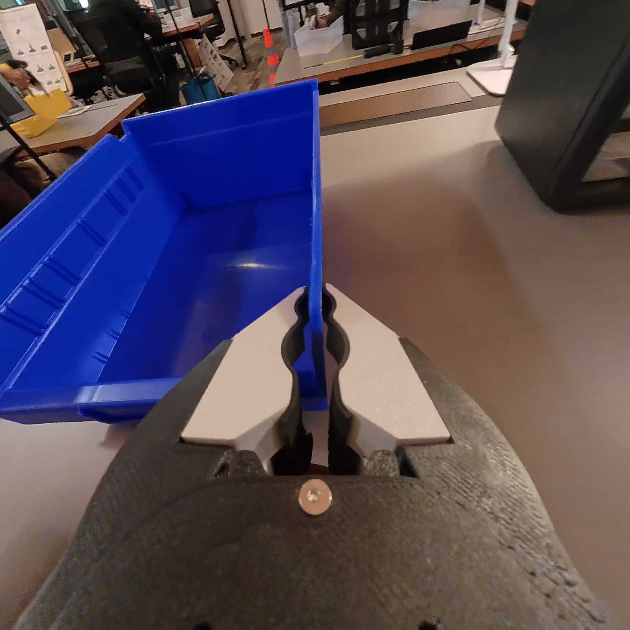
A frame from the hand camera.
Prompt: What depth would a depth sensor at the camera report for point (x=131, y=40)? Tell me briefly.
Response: Looking through the camera, point (x=131, y=40) is about 103.2 inches away.

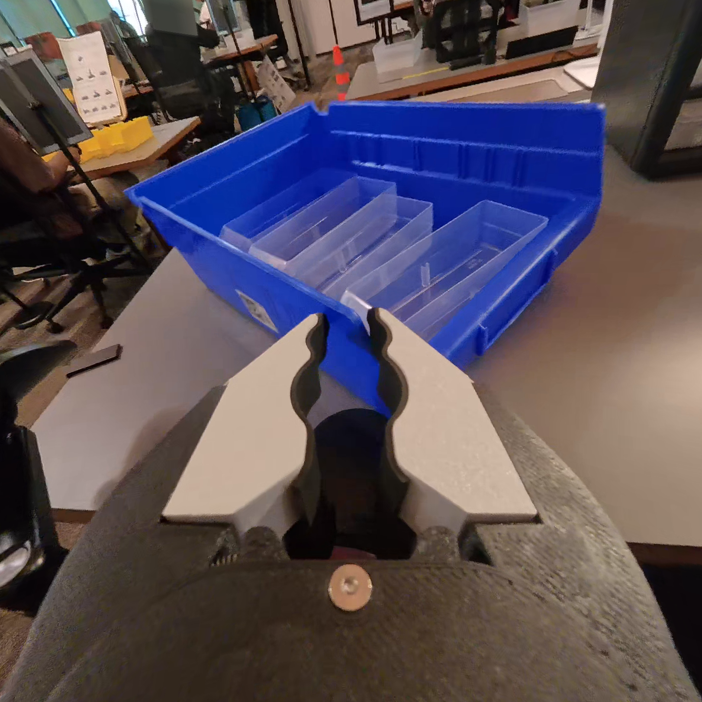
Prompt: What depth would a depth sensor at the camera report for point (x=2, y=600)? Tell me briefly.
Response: Looking through the camera, point (x=2, y=600) is about 5.1 inches away.

